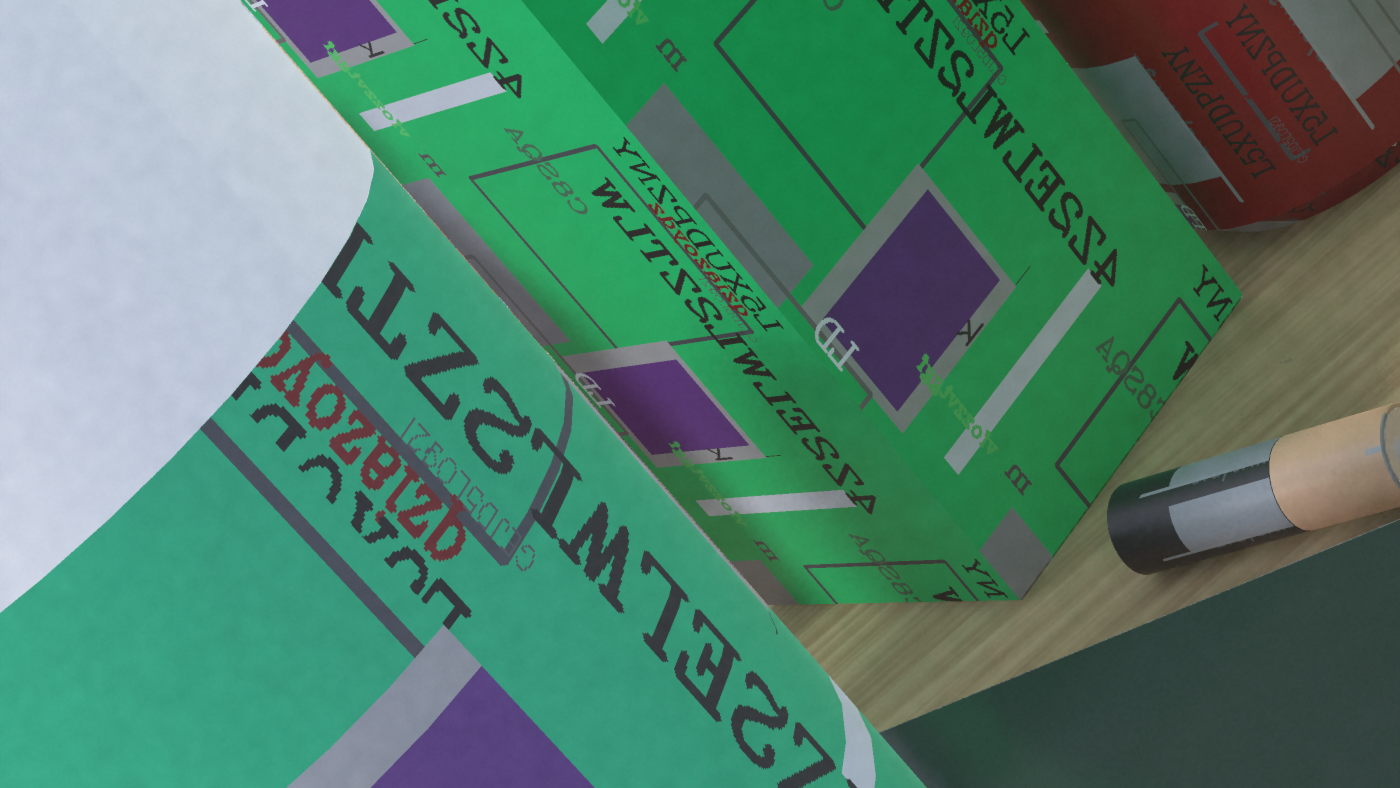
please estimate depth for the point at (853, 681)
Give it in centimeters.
About 51.1 cm

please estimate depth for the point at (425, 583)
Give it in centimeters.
About 28.4 cm

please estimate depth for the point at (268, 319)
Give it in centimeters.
About 27.9 cm

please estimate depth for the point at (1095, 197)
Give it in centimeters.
About 50.8 cm

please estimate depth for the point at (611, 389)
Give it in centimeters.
About 52.7 cm

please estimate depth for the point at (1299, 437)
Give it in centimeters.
About 44.7 cm

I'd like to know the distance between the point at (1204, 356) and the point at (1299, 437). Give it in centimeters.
About 7.2 cm

